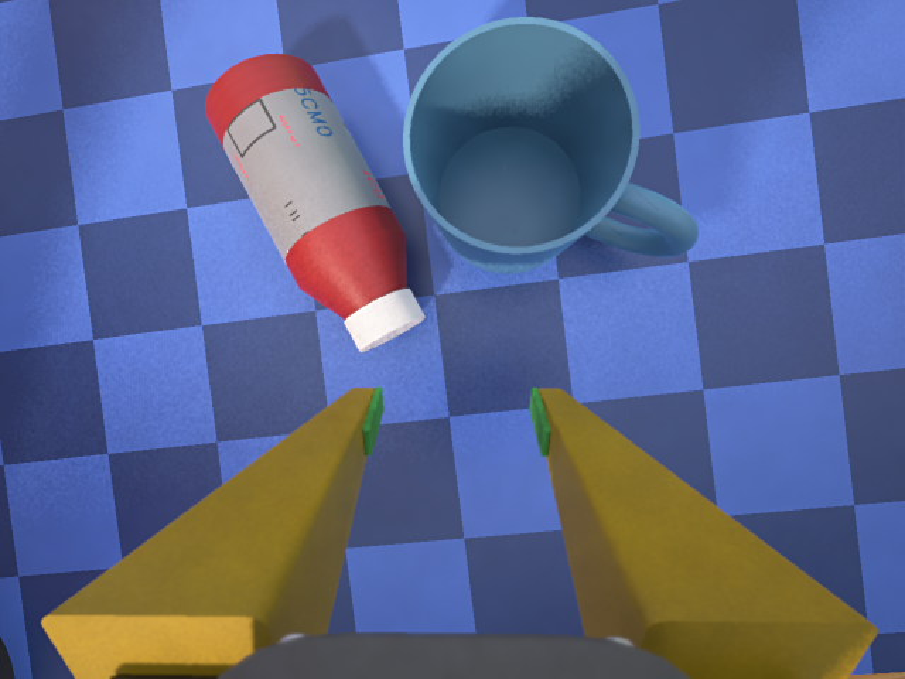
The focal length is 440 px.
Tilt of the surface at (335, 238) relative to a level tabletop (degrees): 7 deg
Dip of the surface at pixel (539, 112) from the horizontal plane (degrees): 88 deg
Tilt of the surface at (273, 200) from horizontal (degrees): 28 deg
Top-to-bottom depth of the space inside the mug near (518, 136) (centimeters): 6 cm
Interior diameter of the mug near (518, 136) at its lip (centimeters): 7 cm
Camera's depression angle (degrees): 85 deg
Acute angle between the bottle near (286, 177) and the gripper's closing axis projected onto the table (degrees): 61 deg
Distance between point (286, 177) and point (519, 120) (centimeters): 10 cm
